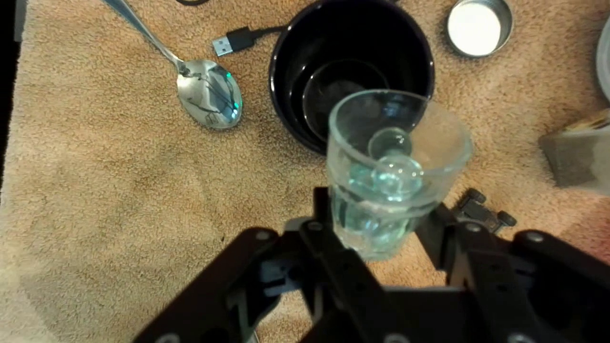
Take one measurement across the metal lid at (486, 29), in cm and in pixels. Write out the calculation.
Physical span ~ 4.3 cm
Endpoints: (446, 29), (511, 29)
Span in pixels = 511 - 446 = 65 px
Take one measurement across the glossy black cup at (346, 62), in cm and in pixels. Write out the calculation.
Physical span ~ 8.1 cm
Endpoints: (272, 103), (417, 24)
Span in pixels = sqrt((417 - 272)**2 + (103 - 24)**2) = 165 px
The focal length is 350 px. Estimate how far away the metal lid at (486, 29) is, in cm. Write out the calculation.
Depth = focal length * physical span / span in pixels = 350 * 4.3 / 65 = 23.2 cm
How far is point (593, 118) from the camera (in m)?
0.228
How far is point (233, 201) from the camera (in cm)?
27.9
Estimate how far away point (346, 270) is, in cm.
9.4
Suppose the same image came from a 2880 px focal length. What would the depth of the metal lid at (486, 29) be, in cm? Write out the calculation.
Depth = focal length * physical span / span in pixels = 2880 * 4.3 / 65 = 190.5 cm
